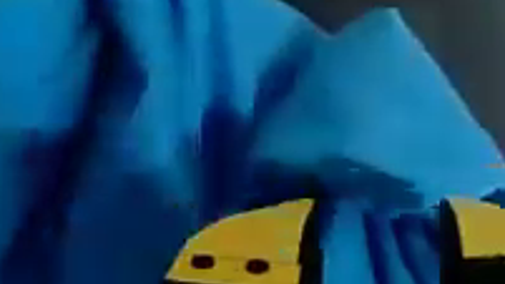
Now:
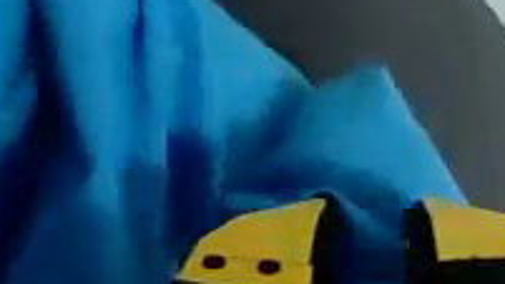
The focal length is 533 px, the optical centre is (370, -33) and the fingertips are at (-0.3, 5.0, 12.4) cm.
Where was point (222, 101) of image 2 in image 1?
[246, 57]
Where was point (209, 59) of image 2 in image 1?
[232, 22]
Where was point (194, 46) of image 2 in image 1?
[220, 13]
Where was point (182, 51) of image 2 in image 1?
[210, 17]
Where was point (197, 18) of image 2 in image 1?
out of view
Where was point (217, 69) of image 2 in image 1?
[239, 31]
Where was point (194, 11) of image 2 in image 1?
out of view
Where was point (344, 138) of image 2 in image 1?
[363, 81]
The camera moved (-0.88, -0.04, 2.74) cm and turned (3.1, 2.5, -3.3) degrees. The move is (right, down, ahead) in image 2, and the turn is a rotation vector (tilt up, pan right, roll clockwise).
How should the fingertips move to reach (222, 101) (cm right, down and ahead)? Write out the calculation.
In image 1: (246, 57)
Lens distortion: too large to triangulate
Depth ~ 14.0 cm
Right of the camera ~ -4.1 cm
Down from the camera ~ 3.7 cm
Offset = (right, down, depth) - fingertips = (-4.1, 3.7, 14.0) - (-0.3, 5.0, 12.4) = (-3.8, -1.3, 1.6) cm
If I closed now, would that point be between the fingertips? no
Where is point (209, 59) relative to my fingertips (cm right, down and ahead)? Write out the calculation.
In image 1: (232, 22)
Lens distortion: too large to triangulate
Depth ~ 14.1 cm
Right of the camera ~ -4.4 cm
Down from the camera ~ 2.5 cm
Offset = (right, down, depth) - fingertips = (-4.4, 2.5, 14.1) - (-0.3, 5.0, 12.4) = (-4.1, -2.5, 1.7) cm
If I closed now, would that point be between the fingertips? no
